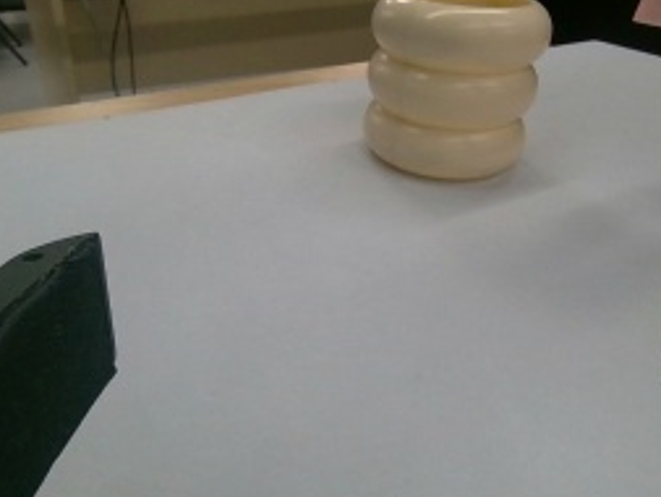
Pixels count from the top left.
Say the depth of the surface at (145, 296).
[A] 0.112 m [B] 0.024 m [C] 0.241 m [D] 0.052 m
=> C
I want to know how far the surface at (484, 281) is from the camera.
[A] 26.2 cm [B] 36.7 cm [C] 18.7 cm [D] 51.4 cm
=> A
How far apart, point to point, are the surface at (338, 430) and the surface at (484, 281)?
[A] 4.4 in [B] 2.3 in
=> A
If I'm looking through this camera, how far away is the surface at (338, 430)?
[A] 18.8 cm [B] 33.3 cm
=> A
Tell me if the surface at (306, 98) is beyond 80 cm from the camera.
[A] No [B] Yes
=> A
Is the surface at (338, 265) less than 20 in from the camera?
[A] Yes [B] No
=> A
